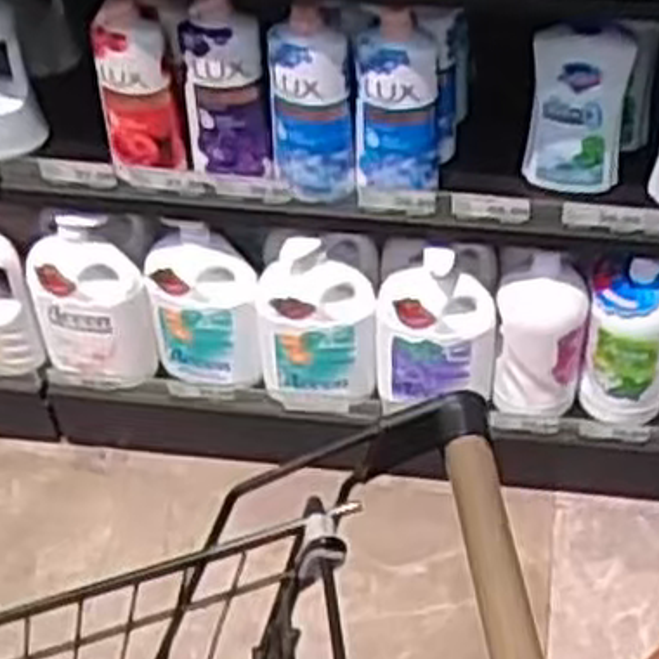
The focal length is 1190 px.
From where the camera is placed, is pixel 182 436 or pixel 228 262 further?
pixel 182 436

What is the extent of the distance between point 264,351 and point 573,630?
1.780 feet

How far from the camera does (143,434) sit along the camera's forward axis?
175.7 centimetres

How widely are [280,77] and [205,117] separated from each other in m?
0.115

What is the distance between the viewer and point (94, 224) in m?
1.518

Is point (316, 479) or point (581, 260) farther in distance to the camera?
point (316, 479)

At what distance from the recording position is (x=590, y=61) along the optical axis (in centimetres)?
131.6

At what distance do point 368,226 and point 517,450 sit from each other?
401mm

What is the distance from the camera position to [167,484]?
174.8cm

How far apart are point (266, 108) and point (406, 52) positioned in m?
0.180

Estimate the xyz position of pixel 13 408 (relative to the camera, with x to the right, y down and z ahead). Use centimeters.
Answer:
(-44.9, 11.1, 175.0)

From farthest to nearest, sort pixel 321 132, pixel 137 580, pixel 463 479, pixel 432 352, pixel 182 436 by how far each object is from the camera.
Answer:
pixel 182 436 > pixel 432 352 > pixel 321 132 > pixel 137 580 > pixel 463 479

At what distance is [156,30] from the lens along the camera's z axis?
1.314m

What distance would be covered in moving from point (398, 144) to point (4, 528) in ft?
2.552

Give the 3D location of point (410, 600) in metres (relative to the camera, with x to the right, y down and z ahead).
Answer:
(0.109, 0.363, 1.610)

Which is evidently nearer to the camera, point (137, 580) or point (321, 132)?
point (137, 580)

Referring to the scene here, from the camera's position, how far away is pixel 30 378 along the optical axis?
1.699 meters

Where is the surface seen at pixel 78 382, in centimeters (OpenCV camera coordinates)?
(-34.2, 7.2, 167.7)

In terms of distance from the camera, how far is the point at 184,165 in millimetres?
1456

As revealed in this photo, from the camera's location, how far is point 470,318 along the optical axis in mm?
1524

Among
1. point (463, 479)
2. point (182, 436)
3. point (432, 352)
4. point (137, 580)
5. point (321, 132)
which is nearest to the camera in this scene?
point (463, 479)

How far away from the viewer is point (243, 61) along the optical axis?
4.344 ft

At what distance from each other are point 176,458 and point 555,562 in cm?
56.4
